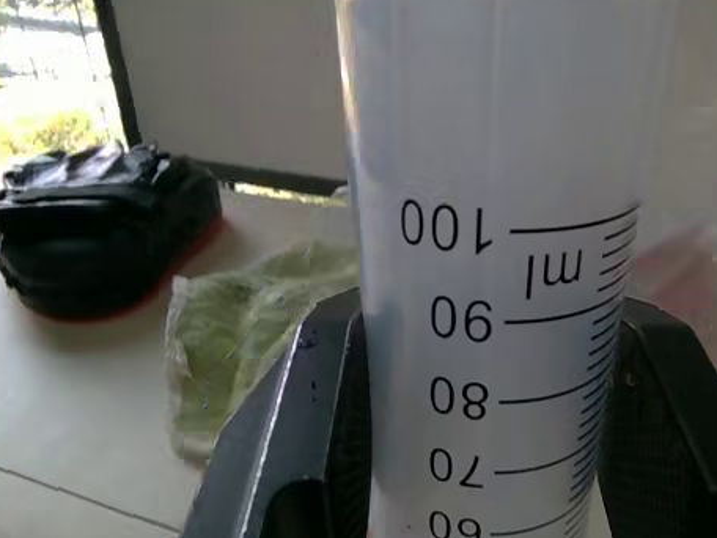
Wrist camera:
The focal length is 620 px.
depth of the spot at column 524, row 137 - 5.9 cm.
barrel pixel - column 497, row 298
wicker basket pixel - No wicker basket in this image.
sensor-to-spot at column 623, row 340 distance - 7.5 cm.
